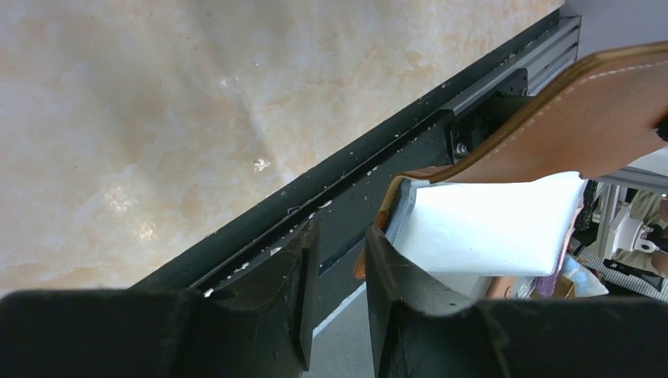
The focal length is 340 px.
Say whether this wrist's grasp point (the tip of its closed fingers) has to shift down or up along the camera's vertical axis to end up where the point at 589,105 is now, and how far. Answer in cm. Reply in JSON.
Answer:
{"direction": "up", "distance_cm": 3.8}

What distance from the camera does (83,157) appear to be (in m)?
0.190

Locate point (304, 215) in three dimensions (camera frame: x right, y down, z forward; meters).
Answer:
(-0.032, 0.024, 0.315)

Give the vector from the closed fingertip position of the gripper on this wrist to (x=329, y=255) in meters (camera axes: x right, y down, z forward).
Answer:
(-0.010, 0.047, 0.189)

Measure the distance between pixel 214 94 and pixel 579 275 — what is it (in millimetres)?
3912

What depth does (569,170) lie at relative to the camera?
12.3 centimetres

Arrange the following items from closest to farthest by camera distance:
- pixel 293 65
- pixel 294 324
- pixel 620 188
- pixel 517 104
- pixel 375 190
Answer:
pixel 294 324, pixel 293 65, pixel 375 190, pixel 517 104, pixel 620 188

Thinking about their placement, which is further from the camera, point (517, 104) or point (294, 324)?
point (517, 104)

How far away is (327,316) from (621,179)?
67.5cm

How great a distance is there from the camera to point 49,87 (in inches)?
6.82

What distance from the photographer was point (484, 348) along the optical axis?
38mm

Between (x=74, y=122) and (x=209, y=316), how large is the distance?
0.198 m

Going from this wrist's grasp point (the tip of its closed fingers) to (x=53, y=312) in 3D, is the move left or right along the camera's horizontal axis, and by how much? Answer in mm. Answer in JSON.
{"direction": "left", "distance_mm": 27}

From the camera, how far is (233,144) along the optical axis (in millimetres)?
246

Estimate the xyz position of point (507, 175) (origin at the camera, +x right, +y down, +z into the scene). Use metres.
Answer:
(0.054, -0.004, 0.109)

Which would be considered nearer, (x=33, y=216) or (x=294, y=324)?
(x=294, y=324)

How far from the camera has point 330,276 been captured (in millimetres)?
341

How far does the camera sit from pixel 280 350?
0.074 metres

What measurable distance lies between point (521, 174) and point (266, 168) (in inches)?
7.77

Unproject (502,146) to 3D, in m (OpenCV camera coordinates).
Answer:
(0.040, -0.010, 0.083)

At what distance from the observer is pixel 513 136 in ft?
0.258

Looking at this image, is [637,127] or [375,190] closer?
[637,127]

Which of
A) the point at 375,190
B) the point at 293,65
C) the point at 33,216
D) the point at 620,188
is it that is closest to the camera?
the point at 33,216

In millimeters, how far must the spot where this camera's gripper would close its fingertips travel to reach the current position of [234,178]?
134

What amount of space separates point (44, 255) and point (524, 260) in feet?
0.844

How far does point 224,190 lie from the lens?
0.251 metres
